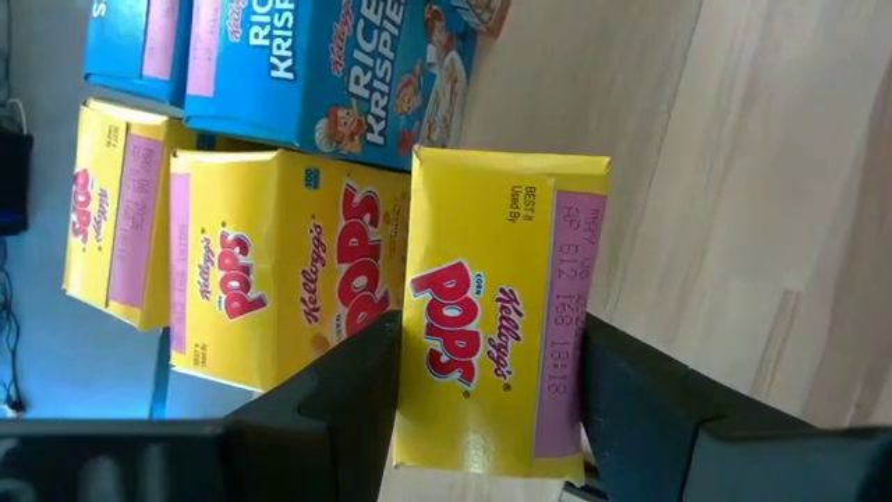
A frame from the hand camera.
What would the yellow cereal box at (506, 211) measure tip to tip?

67 millimeters

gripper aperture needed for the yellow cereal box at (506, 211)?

37 millimeters

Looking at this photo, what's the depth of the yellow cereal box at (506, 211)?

91 millimeters

